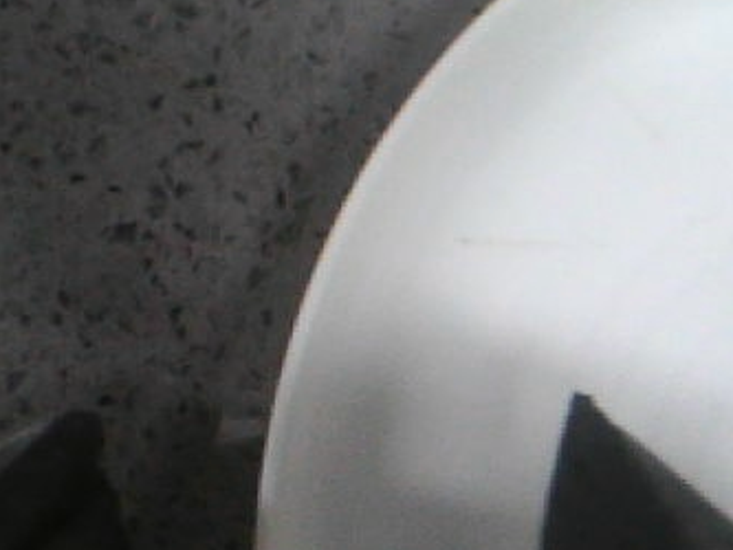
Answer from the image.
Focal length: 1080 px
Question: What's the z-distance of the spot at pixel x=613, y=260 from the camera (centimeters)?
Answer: 15.0 cm.

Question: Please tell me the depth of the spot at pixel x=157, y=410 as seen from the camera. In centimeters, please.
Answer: 13.5 cm.

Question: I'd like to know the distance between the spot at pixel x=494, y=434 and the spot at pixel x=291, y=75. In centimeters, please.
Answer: 5.5 cm.

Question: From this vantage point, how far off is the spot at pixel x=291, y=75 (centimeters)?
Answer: 14.2 cm.

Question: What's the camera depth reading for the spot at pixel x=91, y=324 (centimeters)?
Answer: 13.3 cm.

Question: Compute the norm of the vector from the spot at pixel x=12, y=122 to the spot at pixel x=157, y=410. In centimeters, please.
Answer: 4.0 cm.

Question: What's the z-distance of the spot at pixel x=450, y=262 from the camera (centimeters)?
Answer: 13.5 cm.

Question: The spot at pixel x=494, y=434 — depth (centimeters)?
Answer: 14.5 cm.

